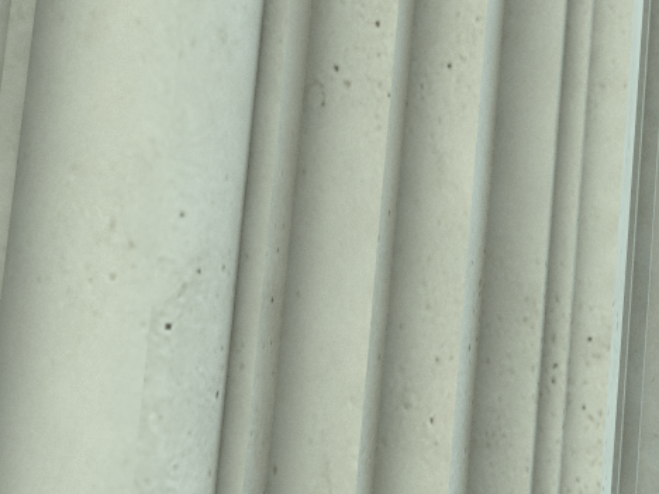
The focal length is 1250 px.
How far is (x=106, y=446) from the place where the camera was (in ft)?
2.13

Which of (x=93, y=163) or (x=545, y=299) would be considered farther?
(x=545, y=299)

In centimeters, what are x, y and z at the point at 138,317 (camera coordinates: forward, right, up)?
(66, -10, -3)

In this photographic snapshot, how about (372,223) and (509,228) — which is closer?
(372,223)

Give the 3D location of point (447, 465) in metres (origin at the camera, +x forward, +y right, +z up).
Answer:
(0.71, 0.07, -0.12)

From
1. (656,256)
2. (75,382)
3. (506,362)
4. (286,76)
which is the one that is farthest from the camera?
(656,256)

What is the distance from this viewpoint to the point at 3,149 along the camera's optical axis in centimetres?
66

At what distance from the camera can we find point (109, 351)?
2.14 feet

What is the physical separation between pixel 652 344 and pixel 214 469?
0.58 meters

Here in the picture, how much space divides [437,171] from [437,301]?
8 centimetres

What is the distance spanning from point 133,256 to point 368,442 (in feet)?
0.56

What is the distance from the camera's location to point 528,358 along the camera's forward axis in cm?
74

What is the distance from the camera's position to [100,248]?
25.6 inches

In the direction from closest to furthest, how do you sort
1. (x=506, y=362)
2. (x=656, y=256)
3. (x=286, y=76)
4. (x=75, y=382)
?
(x=75, y=382) < (x=286, y=76) < (x=506, y=362) < (x=656, y=256)

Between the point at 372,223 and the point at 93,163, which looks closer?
the point at 93,163

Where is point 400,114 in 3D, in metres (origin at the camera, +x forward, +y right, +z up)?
(0.72, 0.04, 0.08)

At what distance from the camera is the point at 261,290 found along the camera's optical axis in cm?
69

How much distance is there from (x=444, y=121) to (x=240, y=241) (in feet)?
0.45

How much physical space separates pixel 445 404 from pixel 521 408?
0.18ft

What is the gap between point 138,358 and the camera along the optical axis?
65 centimetres

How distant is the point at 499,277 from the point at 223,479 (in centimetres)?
20

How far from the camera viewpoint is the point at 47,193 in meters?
0.66

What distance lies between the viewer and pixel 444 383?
0.71m
